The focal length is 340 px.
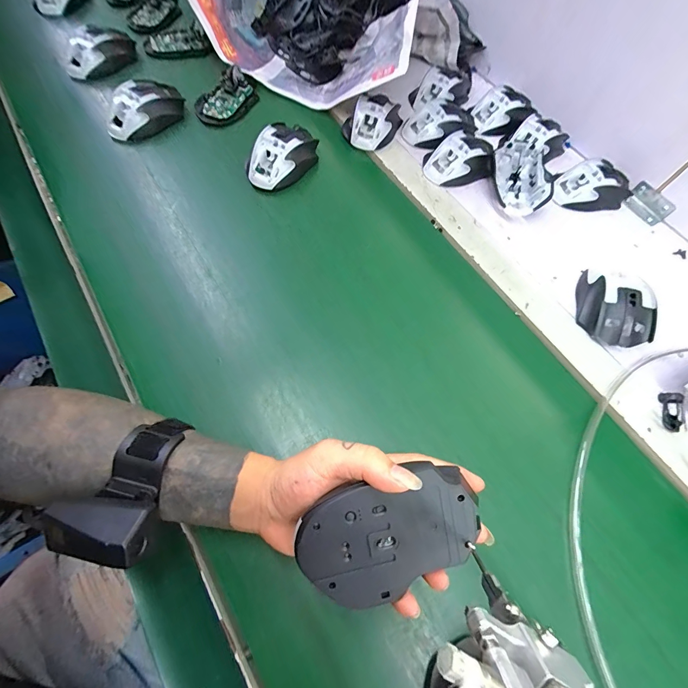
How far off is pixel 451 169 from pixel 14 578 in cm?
70.8

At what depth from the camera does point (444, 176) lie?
48.1cm

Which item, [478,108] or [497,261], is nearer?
[497,261]

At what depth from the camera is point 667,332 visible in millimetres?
399

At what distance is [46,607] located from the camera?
1.104 feet

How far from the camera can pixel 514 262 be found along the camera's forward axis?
1.436ft

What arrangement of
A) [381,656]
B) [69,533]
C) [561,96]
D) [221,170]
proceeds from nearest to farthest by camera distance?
[69,533], [381,656], [221,170], [561,96]

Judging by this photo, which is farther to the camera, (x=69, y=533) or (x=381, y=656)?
(x=381, y=656)

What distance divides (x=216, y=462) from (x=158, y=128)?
0.486 meters

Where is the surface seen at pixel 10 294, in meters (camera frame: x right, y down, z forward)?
(-0.597, -0.089, 0.615)

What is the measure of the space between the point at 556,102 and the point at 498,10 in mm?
170

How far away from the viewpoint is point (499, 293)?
419 mm

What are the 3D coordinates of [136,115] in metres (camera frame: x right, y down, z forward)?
(-0.280, -0.308, 0.464)

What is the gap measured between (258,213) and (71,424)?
30.5 centimetres

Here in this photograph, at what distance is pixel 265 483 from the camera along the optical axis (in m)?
0.235

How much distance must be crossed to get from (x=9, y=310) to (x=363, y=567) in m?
0.763

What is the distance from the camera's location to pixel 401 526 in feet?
0.696

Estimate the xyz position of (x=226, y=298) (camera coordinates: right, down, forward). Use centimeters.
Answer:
(-13.3, -5.1, 39.0)

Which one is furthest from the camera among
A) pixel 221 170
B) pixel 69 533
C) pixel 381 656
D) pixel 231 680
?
pixel 221 170

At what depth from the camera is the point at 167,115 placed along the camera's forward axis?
0.483 meters

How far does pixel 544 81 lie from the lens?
0.542 m

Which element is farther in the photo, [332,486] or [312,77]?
[312,77]

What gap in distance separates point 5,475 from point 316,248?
35.2 cm
